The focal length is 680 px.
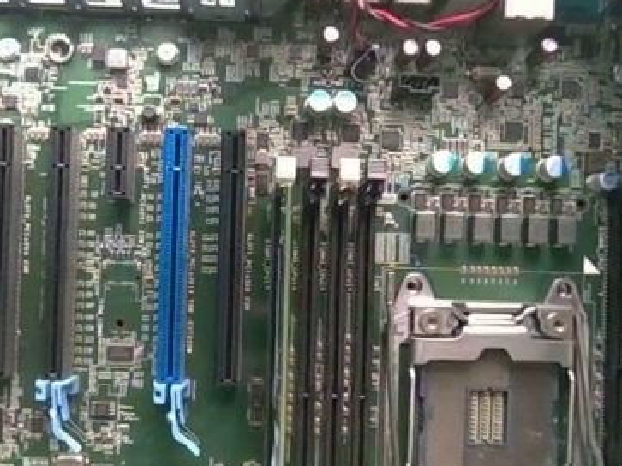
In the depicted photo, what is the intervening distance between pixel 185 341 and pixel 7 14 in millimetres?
138

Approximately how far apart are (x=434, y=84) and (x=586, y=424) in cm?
13.6

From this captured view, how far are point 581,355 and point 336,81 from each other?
5.32 inches

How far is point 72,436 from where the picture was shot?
0.237m

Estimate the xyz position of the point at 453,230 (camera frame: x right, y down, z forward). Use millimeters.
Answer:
(51, -1, 250)

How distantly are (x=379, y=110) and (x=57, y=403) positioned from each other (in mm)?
156

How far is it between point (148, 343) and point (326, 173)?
0.292 feet

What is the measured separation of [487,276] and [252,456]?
109 mm

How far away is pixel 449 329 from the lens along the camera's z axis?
24.9 centimetres

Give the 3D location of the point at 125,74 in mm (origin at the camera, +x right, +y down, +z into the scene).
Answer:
(-68, -59, 247)

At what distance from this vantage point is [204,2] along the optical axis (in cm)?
23.7

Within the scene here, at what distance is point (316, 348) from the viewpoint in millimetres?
246

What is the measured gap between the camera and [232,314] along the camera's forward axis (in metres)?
0.241

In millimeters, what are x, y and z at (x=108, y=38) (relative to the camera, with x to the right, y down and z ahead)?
(-75, -72, 248)

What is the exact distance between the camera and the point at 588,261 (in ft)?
0.853

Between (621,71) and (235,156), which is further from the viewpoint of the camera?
(621,71)

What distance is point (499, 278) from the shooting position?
0.840 feet

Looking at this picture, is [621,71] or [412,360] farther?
[621,71]

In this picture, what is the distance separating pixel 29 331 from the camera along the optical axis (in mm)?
238

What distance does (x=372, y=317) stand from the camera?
0.249 m
